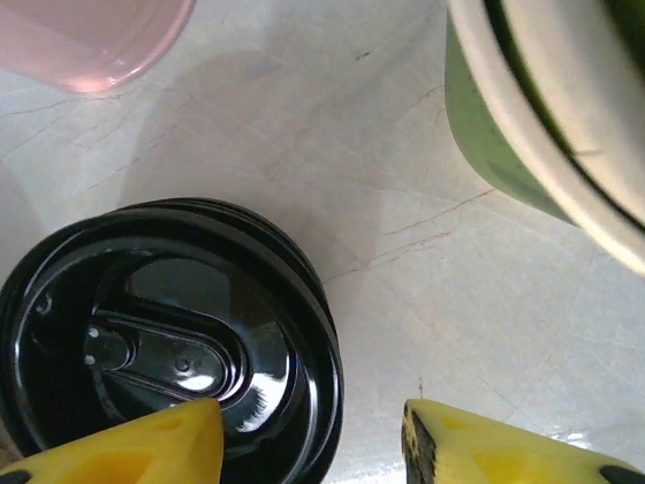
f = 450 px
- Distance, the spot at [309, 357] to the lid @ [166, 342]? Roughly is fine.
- 0.04 metres
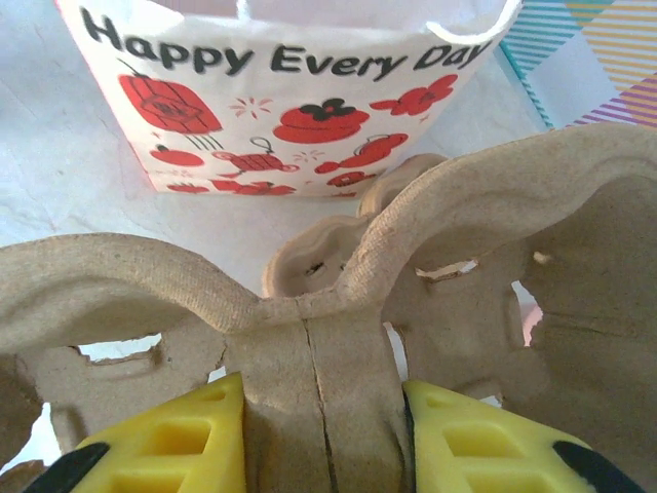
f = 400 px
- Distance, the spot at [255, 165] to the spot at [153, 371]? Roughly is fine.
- 0.22 metres
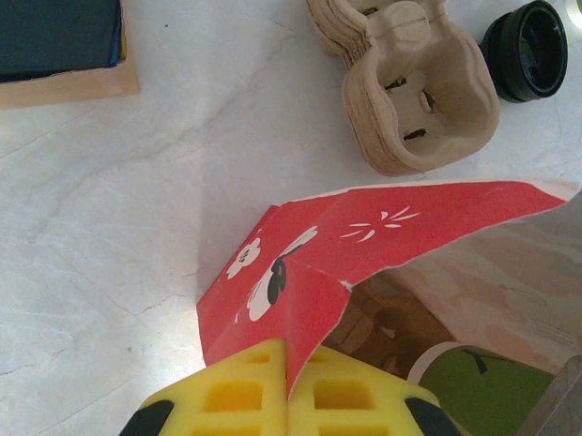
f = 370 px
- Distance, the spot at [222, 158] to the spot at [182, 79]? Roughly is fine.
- 0.08 metres
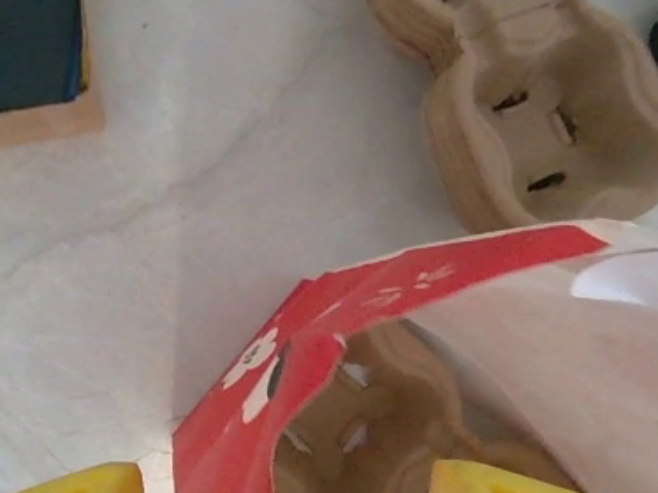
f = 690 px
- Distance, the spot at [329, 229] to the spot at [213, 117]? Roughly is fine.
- 0.09 metres
